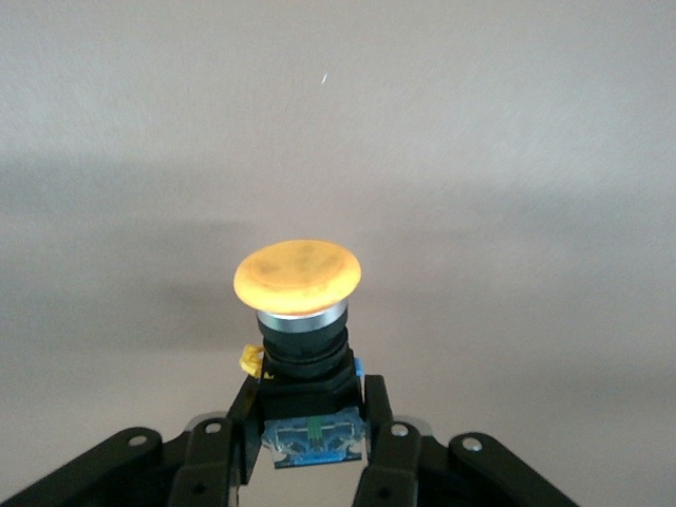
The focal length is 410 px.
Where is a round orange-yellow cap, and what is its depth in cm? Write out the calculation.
Location: (297, 277)
Edges: (235, 277), (360, 277)
Size in the image = 360 - 235 = 125 px
True size ≈ 3.8 cm
Distance from the camera = focal length * true size / size in the image = 410 * 3.8 / 125 = 12.5 cm
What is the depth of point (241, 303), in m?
0.261
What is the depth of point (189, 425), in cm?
27.0
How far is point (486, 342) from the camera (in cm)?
28.6
